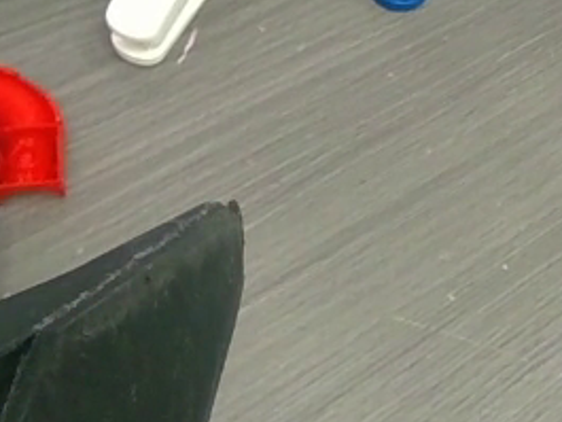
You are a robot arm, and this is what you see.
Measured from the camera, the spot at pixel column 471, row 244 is 19 inches away.
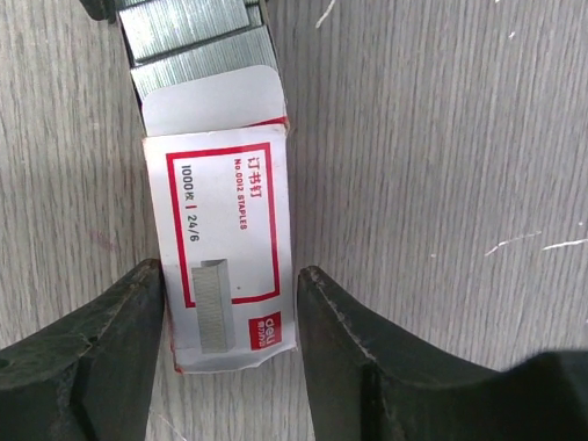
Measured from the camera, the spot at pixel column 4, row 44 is 5 inches away.
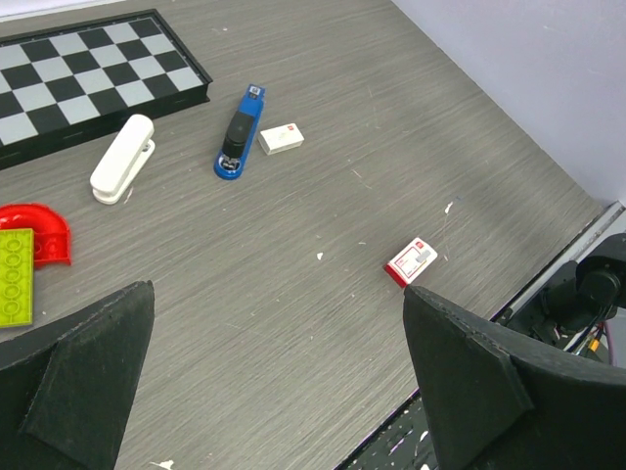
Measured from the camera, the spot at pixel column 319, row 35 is 29 inches away.
